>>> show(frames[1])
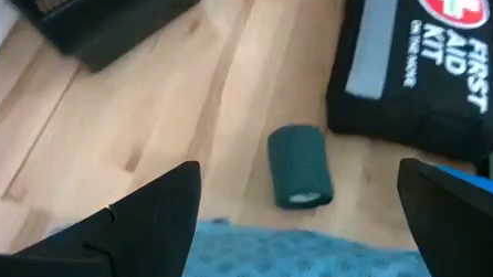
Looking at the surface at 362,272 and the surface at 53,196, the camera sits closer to the surface at 362,272.
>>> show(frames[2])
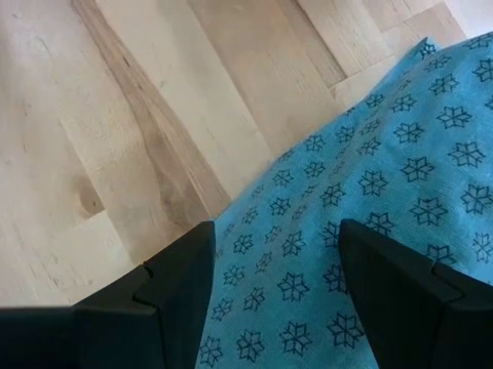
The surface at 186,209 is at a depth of 0.171 m.
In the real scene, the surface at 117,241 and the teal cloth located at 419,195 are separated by 0.137 m, point to point.
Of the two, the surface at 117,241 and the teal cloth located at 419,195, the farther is the surface at 117,241.
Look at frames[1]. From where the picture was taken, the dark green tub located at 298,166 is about 0.250 m away.
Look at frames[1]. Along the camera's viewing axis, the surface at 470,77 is 0.254 m out.
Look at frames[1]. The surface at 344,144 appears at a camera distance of 0.302 m.
